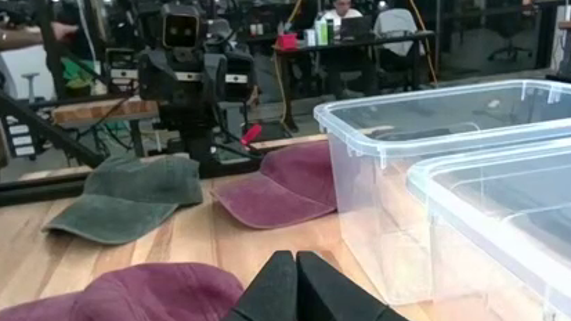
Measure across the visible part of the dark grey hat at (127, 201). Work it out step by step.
True size ~ 17.2 cm
Opposite edges: (74, 204), (202, 197)
Size in the image = sqrt((202 - 74)**2 + (204 - 197)**2) = 128 px
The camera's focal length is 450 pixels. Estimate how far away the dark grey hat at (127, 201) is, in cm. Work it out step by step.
Distance = focal length * true size / size in the image = 450 * 17.2 / 128 = 60.5 cm
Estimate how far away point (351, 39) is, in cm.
438.6
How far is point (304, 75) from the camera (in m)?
4.66
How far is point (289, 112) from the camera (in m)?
4.73
